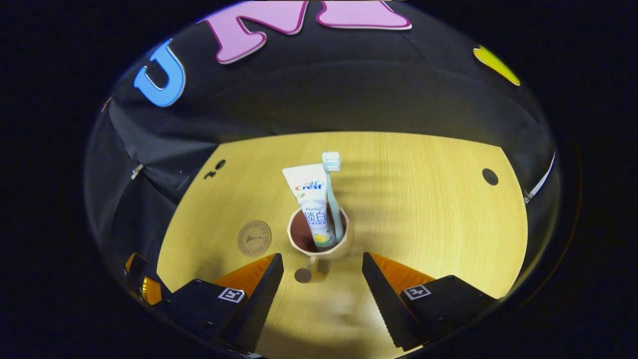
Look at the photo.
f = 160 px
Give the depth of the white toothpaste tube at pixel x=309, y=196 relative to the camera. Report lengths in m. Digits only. 0.171
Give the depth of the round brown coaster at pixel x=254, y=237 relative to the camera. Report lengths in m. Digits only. 0.311
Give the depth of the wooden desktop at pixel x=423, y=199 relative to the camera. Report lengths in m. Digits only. 0.260
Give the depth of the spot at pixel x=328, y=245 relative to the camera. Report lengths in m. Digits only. 0.197
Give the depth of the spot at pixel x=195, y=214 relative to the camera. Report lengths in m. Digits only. 0.409
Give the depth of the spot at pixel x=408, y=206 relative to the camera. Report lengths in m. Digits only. 0.263
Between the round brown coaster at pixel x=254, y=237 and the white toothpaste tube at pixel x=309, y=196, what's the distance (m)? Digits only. 0.226
